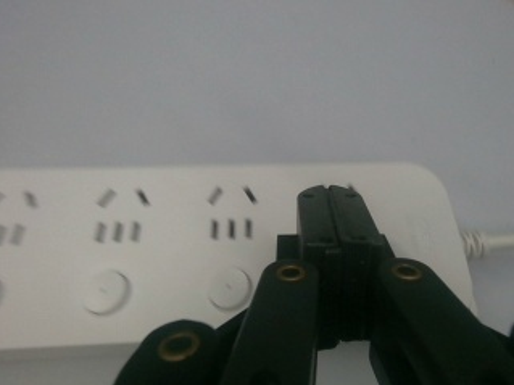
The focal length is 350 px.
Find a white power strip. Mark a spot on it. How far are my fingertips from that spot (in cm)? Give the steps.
Where the fingertips would meet: at (315, 213), depth ≈ 11.2 cm
White power strip: at (97, 253), depth ≈ 12.5 cm
Ahead = object depth - fingertip depth = 12.5 - 11.2 = 1.3 cm
Right of the fingertips ≈ -7.7 cm
Down from the fingertips ≈ 1.5 cm
Straight-line distance = √(ahead² + right² + down²) = √(1.3² + (-7.7)² + 1.5²) = 8.0 cm
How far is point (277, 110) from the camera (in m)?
0.201
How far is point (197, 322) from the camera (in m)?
0.060
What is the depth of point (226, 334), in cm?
6.2
